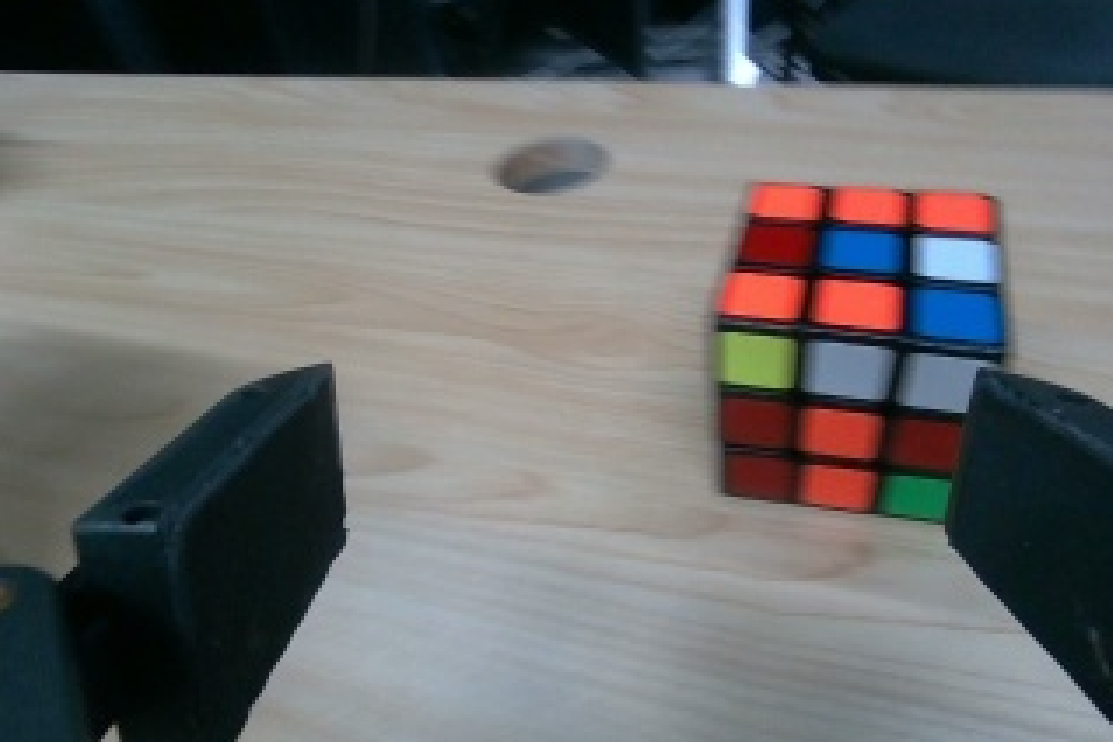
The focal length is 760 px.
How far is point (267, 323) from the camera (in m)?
0.27
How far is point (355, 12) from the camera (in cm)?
138.6
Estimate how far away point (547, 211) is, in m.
0.30
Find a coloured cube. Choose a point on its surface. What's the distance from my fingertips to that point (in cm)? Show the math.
Where the fingertips would meet: pixel (629, 418), depth ≈ 11.2 cm
Coloured cube: pixel (862, 320), depth ≈ 15.0 cm
Ahead = object depth - fingertip depth = 15.0 - 11.2 = 3.8 cm
Right of the fingertips ≈ 4.9 cm
Down from the fingertips ≈ -1.7 cm
Straight-line distance = √(ahead² + right² + down²) = √(3.8² + 4.9² + (-1.7)²) = 6.4 cm
